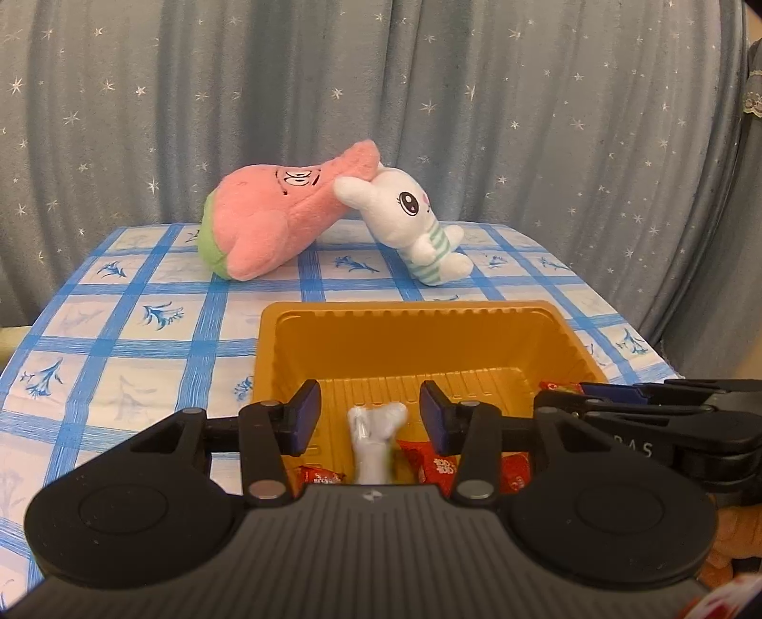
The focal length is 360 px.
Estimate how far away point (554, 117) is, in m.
0.632
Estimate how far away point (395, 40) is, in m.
0.474
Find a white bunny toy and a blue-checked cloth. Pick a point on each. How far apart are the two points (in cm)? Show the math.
White bunny toy: pixel (393, 203), depth ≈ 37.7 cm
Blue-checked cloth: pixel (144, 336), depth ≈ 31.6 cm
Offset in the image plane ≈ 29.8 cm
Depth offset = 37.7 − 31.6 = 6.1 cm
Distance = √(offset in the image plane² + depth offset²) = √(29.8² + 6.1²) = 30.4 cm
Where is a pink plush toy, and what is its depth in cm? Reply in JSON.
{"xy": [263, 214], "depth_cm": 36.4}
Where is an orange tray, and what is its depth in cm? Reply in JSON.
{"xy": [374, 353], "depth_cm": 30.1}
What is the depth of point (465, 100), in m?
0.530
